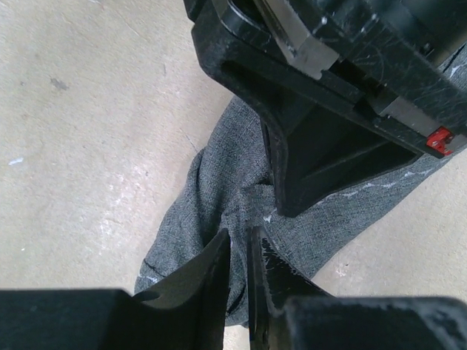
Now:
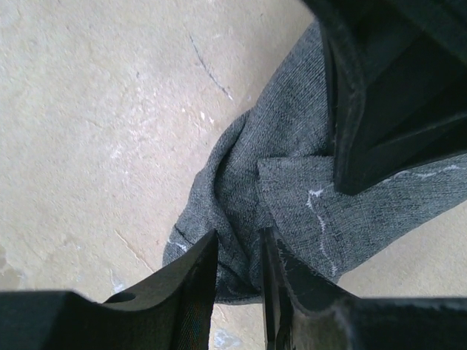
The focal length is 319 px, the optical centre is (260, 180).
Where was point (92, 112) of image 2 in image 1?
[110, 211]
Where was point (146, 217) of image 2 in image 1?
hidden
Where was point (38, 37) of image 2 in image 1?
[59, 158]
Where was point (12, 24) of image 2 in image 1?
[36, 151]
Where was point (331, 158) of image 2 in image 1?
moved
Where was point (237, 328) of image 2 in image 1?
out of view
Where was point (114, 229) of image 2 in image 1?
hidden
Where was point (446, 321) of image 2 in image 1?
on the gripper
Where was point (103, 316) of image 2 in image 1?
on the gripper
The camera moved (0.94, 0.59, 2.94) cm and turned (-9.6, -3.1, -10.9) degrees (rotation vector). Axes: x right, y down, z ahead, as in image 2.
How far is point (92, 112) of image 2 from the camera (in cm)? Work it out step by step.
Same point in image 1: (110, 211)
Lens distortion: small
Corrected for the turn = (110, 211) rotated by (9.6, 3.1, 10.9) degrees = (132, 131)
Shift in x = 132 - 92 = 40 px
Pixels from centre = 132 - 260 = -128 px
Depth = (focal length * move right - pixels from centre * move ahead) / shift = (319 * 0.94 - (-128) * 2.94) / 40 = (299.86 - (-376.32)) / 40 = 676.18 / 40 = 16.9 cm
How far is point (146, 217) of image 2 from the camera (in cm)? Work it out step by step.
Same point in image 1: hidden, so can't triangulate
Estimated depth ≈ 18.1 cm
